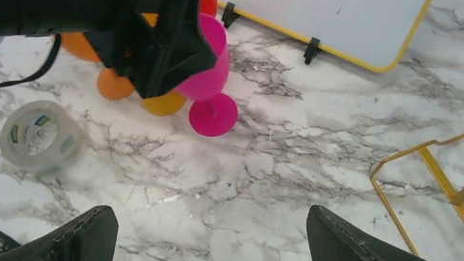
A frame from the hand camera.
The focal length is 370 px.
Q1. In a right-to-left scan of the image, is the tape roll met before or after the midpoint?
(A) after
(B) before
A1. A

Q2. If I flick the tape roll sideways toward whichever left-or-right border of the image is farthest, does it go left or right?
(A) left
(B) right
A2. B

